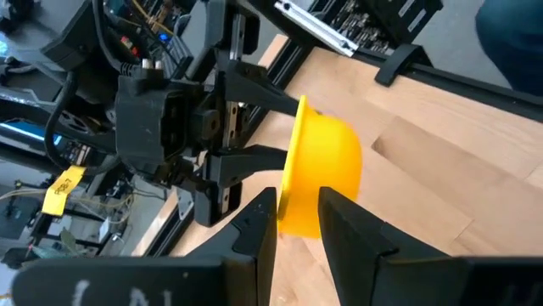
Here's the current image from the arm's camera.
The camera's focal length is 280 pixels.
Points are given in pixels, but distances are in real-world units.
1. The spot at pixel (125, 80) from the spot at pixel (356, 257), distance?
The distance is about 6.8 in.
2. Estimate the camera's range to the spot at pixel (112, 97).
Looks like 9.1 in.
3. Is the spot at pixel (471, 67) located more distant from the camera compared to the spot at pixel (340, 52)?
Yes.
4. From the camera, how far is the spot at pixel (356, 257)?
Close to 2.8 in.
